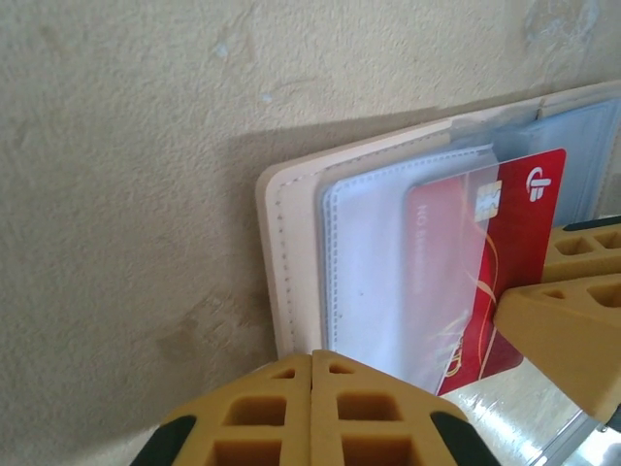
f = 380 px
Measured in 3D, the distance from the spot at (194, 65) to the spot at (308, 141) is 3 cm.
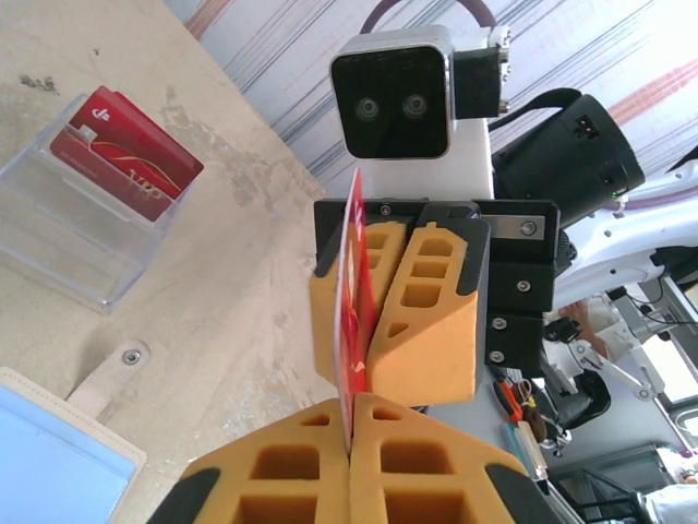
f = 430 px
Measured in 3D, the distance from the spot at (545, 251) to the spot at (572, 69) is 56 cm.
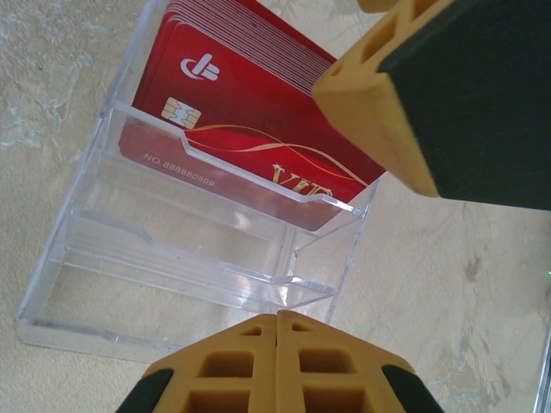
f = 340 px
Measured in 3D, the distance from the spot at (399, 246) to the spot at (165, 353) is 16 cm.
